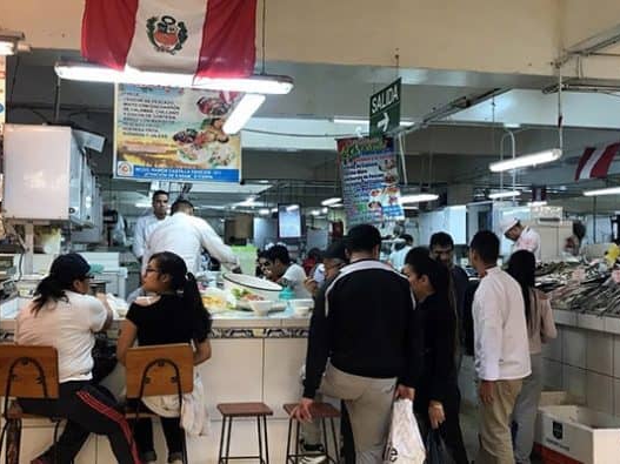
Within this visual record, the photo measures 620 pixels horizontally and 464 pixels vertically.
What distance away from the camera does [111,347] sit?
14.1 ft

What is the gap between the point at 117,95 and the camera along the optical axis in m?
6.07

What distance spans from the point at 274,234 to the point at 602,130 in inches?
377

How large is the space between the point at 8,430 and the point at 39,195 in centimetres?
211

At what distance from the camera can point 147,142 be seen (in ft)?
20.3

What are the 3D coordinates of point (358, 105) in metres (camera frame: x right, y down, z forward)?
(0.62, -1.63, 8.85)

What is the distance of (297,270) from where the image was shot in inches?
283

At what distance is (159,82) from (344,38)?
1.88m

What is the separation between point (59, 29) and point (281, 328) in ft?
9.61

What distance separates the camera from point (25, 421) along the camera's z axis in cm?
418

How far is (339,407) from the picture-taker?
4600 millimetres

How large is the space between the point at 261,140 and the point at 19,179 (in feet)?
19.5

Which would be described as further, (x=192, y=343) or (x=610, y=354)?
(x=610, y=354)

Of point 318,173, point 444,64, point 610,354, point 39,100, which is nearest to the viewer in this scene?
point 610,354

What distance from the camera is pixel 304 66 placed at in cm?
585

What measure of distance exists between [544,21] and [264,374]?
4088 millimetres

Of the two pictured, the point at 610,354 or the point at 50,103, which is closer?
the point at 610,354

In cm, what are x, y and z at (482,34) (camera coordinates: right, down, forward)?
(152, -175, 615)

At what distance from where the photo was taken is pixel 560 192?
749 inches

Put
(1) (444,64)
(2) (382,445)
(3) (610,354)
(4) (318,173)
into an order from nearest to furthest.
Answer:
(2) (382,445) < (3) (610,354) < (1) (444,64) < (4) (318,173)

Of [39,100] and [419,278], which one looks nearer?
[419,278]

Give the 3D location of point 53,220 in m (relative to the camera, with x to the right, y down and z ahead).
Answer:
(-2.10, -0.10, 5.50)

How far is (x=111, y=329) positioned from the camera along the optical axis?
431 centimetres
